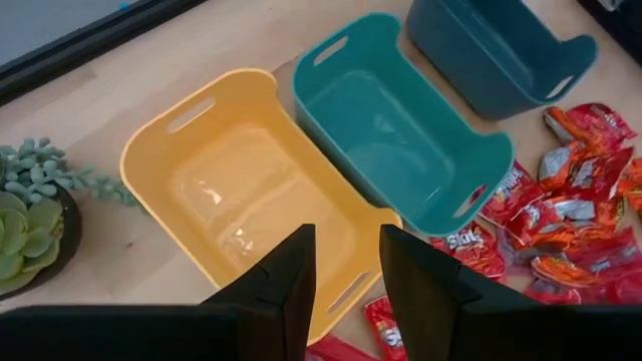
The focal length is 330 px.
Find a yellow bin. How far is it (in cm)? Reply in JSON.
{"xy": [231, 176], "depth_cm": 32.0}
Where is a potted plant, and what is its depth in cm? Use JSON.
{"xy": [41, 221], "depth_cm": 22.7}
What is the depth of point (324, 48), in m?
0.313
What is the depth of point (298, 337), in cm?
7.6
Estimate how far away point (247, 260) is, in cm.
30.5
